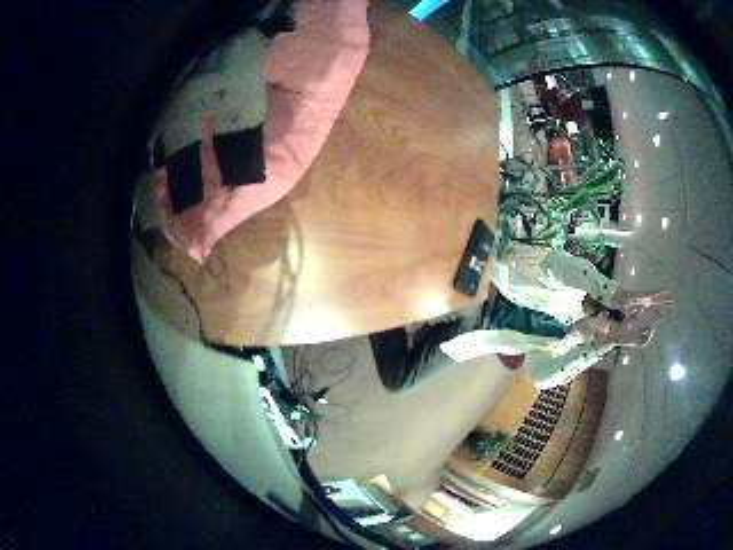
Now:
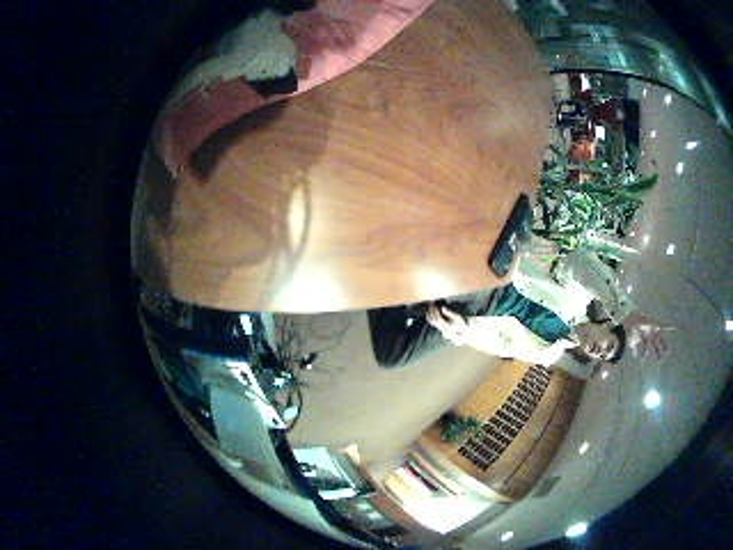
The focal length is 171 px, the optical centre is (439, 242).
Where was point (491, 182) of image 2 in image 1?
[440, 221]
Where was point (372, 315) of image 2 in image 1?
[375, 348]
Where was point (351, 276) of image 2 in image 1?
[333, 315]
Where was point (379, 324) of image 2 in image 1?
[382, 356]
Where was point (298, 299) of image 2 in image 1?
[299, 334]
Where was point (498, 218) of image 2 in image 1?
[455, 248]
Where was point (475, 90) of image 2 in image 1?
[409, 150]
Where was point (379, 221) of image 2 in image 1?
[345, 275]
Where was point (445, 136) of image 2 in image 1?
[387, 199]
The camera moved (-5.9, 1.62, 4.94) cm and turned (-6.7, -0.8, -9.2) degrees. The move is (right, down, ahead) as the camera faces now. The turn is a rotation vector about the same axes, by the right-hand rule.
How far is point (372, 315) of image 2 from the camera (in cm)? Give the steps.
Same point in image 1: (375, 348)
Lens distortion: too large to triangulate
Depth ≈ 66.9 cm
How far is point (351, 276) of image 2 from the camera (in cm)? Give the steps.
Same point in image 1: (333, 315)
Lens distortion: too large to triangulate
Depth ≈ 13.0 cm
